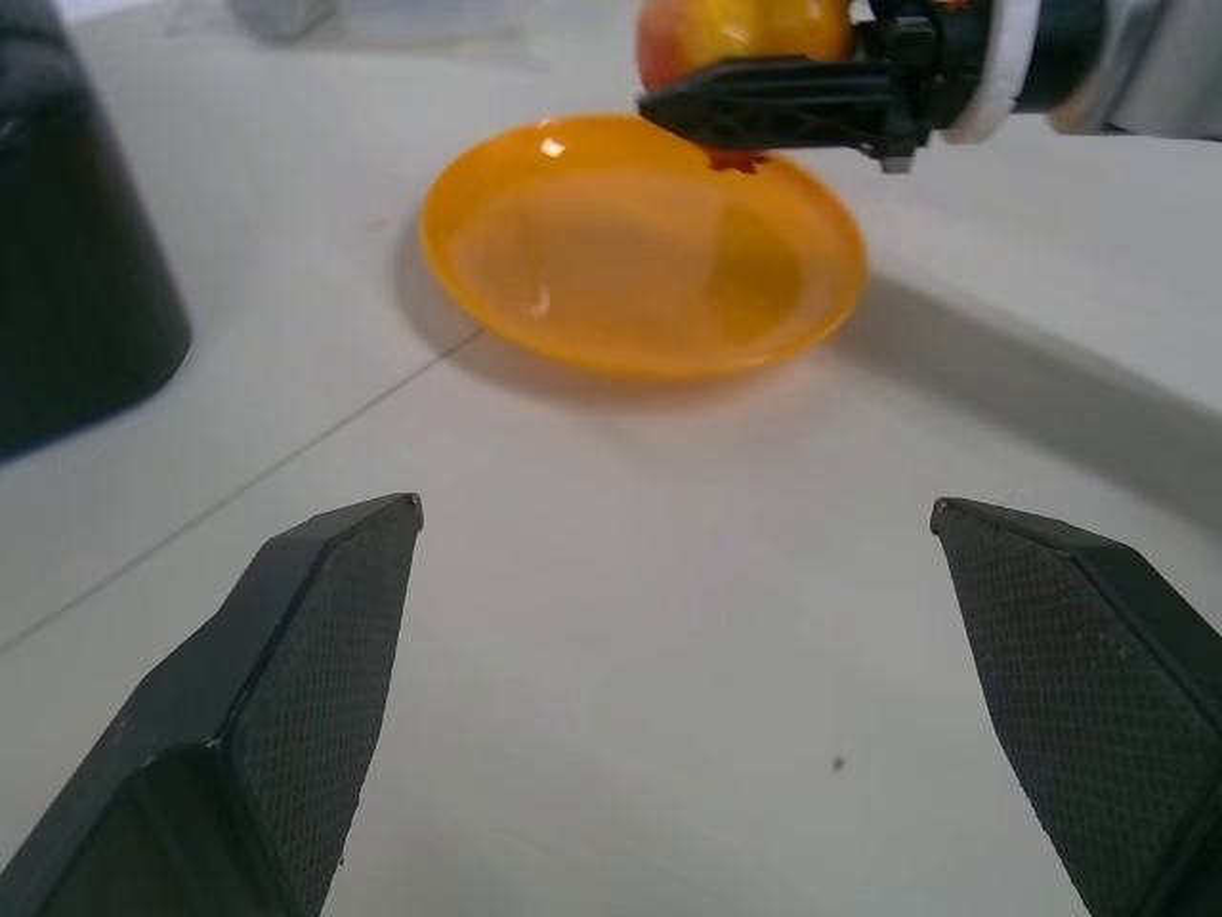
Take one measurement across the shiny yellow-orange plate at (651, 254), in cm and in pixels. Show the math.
Actual span: about 19.0 cm
Opposite edges: (430, 193), (850, 309)
Apparent span = sqrt((850 - 430)^2 + (309 - 193)^2) = 436 px
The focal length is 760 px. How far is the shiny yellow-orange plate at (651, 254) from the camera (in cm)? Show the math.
Depth = focal length * actual span / apparent span = 760 * 19.0 / 436 = 33.1 cm
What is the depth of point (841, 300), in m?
0.322
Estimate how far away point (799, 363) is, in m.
0.318
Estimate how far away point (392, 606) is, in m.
0.093
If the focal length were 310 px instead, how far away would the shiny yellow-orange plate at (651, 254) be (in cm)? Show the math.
Depth = focal length * actual span / apparent span = 310 * 19.0 / 436 = 13.5 cm
